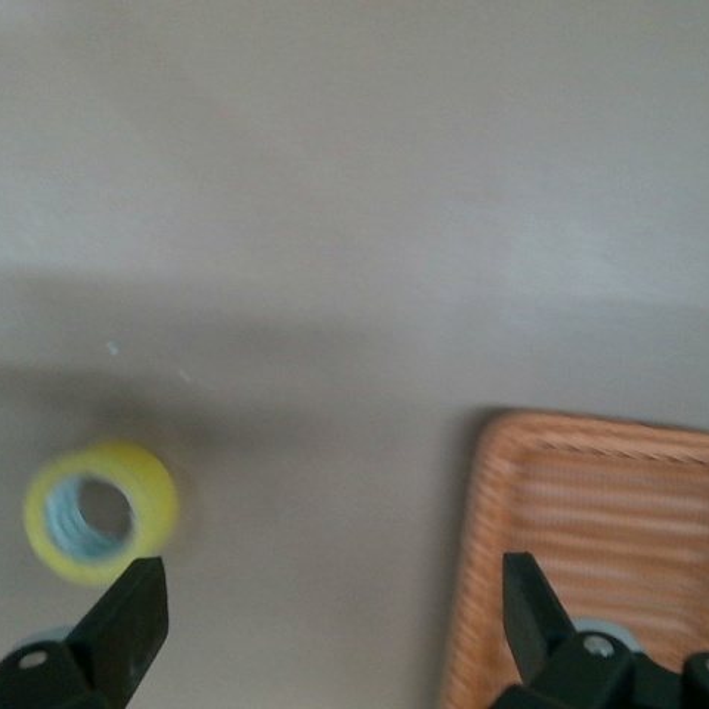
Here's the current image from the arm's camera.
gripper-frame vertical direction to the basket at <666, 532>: down
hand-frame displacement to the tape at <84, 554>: 22.5 cm left, 13.8 cm down and 29.3 cm forward
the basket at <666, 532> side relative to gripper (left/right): right
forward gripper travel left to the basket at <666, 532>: 30.1 cm
